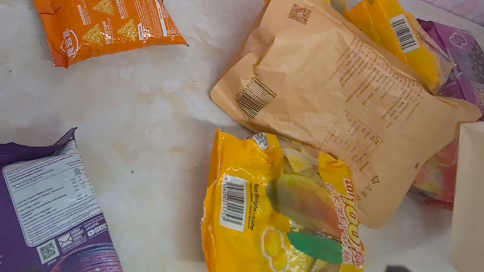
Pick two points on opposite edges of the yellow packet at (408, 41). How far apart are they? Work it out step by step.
Real size ≈ 15.3 cm
Opposite edges: (363, 0), (448, 76)
Size in the image = √((448 - 363)² + (76 - 0)²) = 114 px
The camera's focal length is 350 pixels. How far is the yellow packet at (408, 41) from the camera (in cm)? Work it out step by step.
Distance from the camera = focal length · real size / size in the image = 350 · 15.3 / 114 = 47.0 cm
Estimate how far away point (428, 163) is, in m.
0.445
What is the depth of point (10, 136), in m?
0.295
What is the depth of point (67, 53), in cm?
32.8
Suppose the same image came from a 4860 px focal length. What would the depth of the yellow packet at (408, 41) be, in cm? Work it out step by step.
Distance from the camera = focal length · real size / size in the image = 4860 · 15.3 / 114 = 652.3 cm
